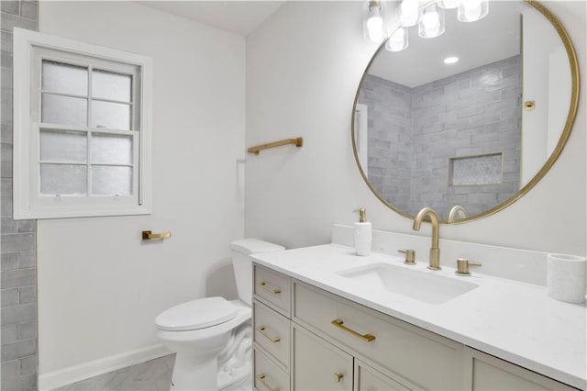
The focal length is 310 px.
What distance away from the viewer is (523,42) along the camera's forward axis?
3.43 feet

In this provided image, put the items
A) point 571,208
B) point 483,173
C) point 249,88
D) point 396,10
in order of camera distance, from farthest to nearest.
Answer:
point 249,88 → point 396,10 → point 483,173 → point 571,208

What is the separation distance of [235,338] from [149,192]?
117 centimetres

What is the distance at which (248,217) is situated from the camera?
8.50 ft

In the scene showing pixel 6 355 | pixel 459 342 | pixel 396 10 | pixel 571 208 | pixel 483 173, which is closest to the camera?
pixel 459 342

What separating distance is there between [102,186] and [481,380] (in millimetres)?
2269

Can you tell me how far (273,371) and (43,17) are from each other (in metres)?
2.37

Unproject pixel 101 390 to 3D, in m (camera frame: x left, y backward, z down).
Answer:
(1.16, -1.85, 1.18)

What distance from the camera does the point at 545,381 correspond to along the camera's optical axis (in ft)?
1.78

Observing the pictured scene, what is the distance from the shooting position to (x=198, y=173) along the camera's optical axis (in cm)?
240

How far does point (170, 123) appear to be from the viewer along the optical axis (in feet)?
7.45

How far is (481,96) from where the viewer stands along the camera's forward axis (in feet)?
3.72

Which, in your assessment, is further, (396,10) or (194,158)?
(194,158)

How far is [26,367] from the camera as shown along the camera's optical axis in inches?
71.4

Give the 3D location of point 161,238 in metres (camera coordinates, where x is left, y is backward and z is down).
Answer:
(0.96, -2.23, 0.31)

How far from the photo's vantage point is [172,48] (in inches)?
89.7

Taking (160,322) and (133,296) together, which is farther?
(133,296)

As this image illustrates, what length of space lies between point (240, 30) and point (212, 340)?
2.30 meters

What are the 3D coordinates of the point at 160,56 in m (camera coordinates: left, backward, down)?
(0.97, -2.23, -1.01)

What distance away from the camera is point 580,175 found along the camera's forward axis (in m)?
0.91

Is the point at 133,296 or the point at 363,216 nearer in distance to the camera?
the point at 363,216

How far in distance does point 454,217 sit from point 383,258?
34cm

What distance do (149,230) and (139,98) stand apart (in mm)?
947
